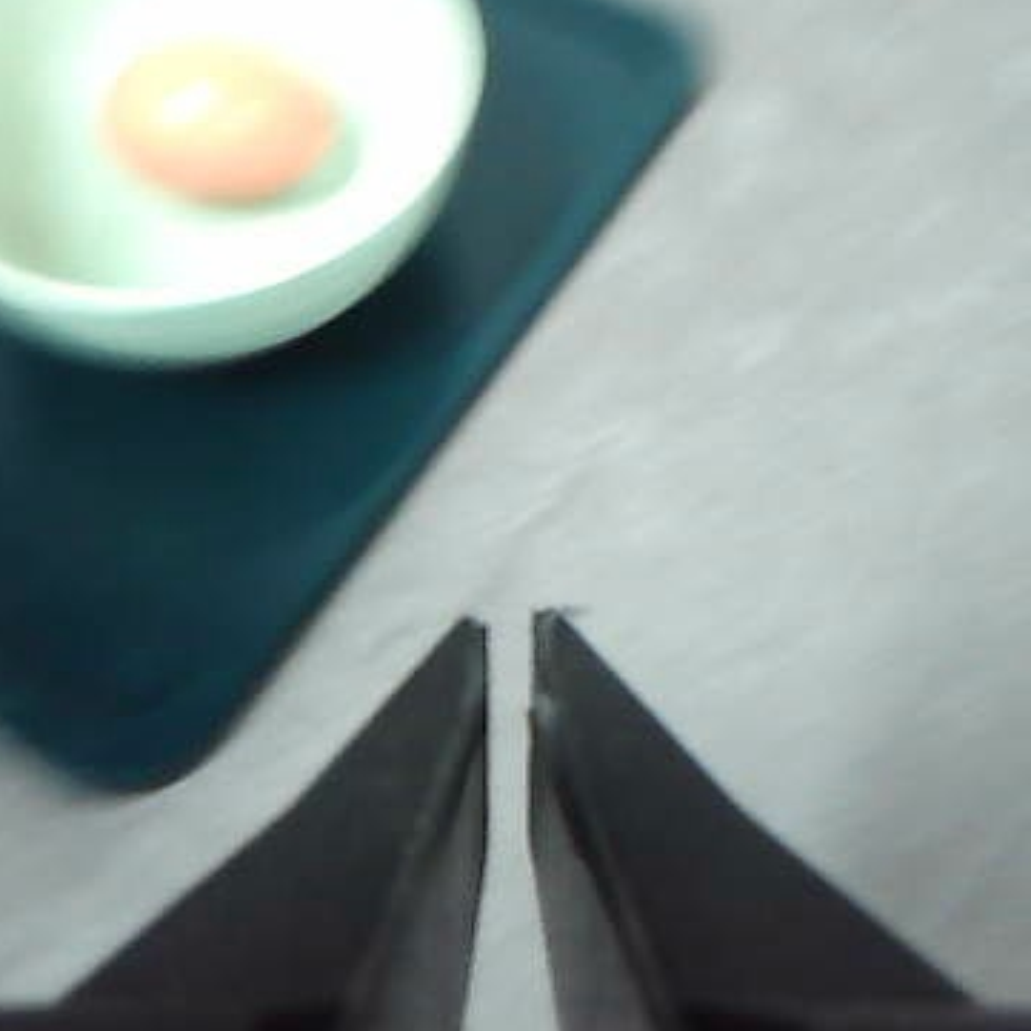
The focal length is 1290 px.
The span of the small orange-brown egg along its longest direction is 6.0cm.
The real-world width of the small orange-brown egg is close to 4.0cm.
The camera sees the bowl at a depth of 27.5cm.
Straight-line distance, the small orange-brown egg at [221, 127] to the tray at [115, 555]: 10.6cm.
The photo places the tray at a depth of 29.5cm.
